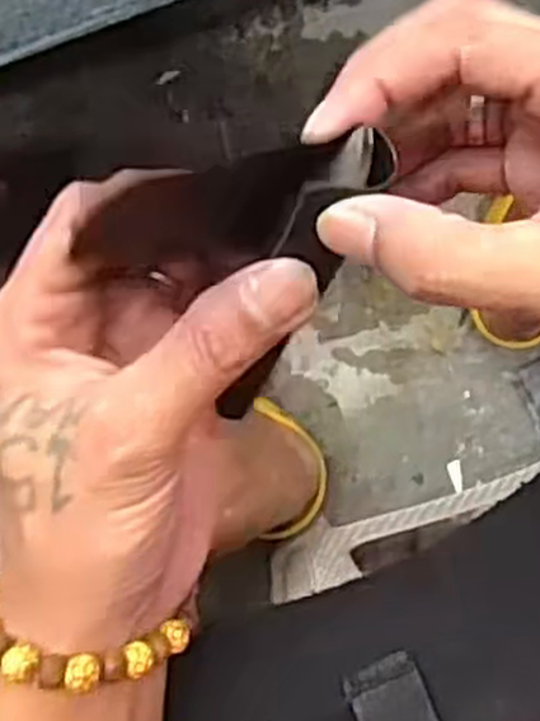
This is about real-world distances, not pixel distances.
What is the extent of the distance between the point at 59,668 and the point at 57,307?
0.322 ft

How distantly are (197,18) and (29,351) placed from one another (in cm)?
43.3

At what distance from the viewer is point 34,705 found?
0.29 m

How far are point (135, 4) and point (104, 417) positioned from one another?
18.6 centimetres

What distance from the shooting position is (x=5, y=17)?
1.202ft

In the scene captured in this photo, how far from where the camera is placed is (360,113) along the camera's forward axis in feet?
0.77

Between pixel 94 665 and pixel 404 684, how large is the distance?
10.7cm

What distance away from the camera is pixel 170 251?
316 mm

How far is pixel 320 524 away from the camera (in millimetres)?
700

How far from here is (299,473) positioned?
2.113ft

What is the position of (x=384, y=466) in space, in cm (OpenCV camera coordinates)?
(8.6, 7.5, 71.1)

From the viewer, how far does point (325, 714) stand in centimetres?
36.8

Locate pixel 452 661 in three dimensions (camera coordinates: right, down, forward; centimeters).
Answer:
(7.0, 11.0, 36.8)

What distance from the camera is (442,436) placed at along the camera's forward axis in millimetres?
703

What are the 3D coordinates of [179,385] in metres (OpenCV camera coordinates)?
(-0.023, 0.005, 0.258)

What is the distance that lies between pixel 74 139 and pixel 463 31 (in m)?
0.51

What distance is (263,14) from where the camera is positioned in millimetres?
655
